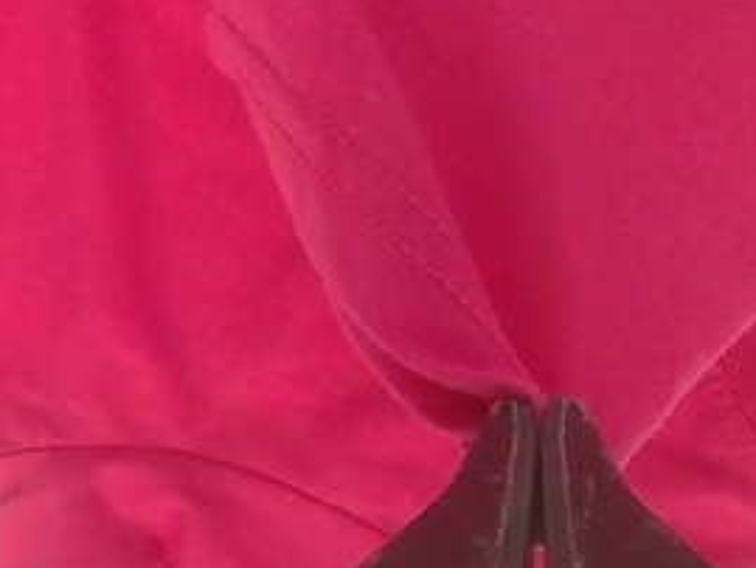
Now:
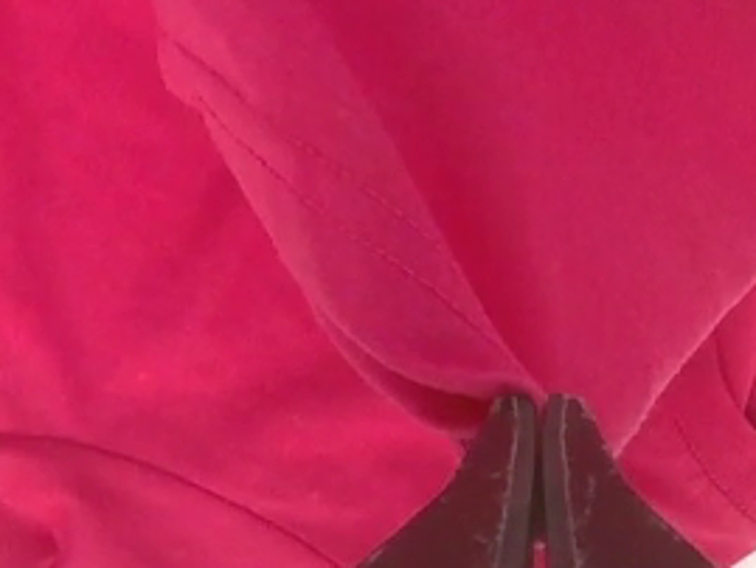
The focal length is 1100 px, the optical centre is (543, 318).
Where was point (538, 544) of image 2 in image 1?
on the gripper
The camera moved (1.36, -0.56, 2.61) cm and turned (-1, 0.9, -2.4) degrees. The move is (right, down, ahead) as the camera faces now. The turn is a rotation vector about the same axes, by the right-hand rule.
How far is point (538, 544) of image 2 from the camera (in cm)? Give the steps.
Same point in image 1: it moves with the camera, so can't triangulate
Estimated depth ~ 10.1 cm
